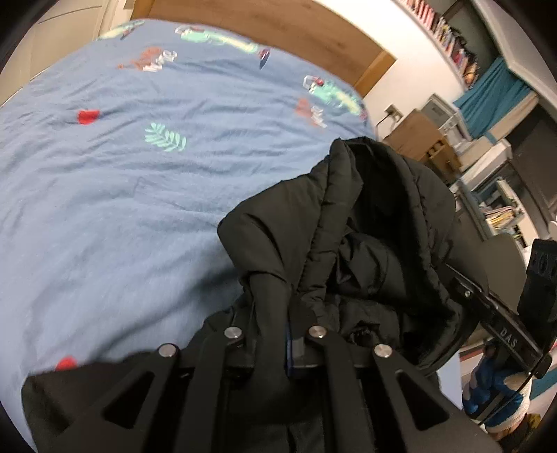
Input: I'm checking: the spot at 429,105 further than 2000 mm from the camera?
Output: No.
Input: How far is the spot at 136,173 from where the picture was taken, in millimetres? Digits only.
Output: 225
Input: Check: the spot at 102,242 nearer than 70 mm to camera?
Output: No.
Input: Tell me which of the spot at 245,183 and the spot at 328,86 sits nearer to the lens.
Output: spot at 245,183
